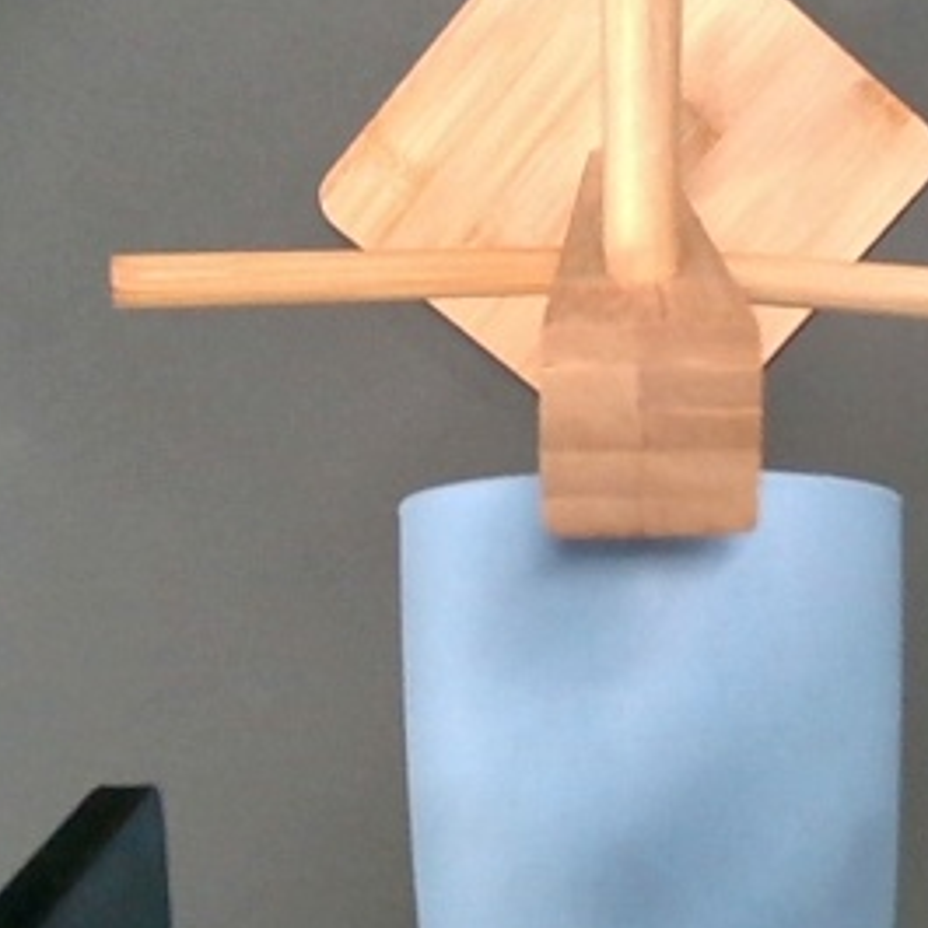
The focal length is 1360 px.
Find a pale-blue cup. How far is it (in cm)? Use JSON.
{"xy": [653, 726], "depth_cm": 17.0}
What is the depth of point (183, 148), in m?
0.480
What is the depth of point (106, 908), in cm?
13.5
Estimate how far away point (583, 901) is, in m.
0.172
